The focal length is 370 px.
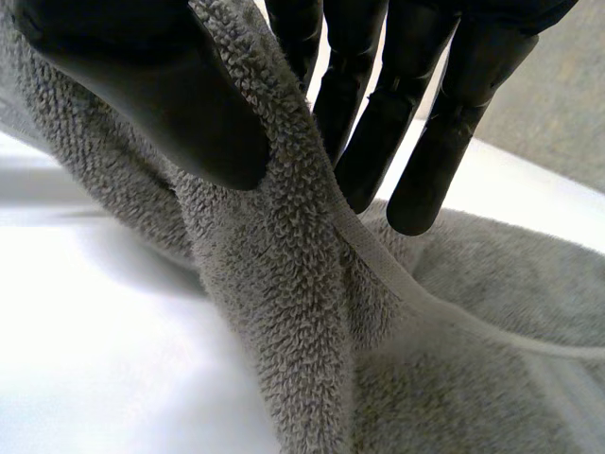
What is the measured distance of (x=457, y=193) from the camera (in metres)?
0.462

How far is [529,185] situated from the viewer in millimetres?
527

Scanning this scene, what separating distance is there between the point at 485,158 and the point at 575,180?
13.2 centimetres

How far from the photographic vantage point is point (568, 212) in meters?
0.454

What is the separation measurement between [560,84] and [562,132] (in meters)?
0.077

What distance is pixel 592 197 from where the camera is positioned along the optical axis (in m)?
0.518

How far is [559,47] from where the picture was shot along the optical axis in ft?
1.915

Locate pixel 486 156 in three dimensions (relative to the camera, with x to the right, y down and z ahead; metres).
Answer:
(0.321, -0.115, 0.635)

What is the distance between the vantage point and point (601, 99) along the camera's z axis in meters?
0.535

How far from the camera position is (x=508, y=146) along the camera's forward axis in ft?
2.201

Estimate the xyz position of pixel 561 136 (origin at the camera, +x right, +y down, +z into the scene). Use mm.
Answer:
(418, -139, 587)

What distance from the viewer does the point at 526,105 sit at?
25.13 inches

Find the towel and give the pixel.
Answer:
(285, 313)
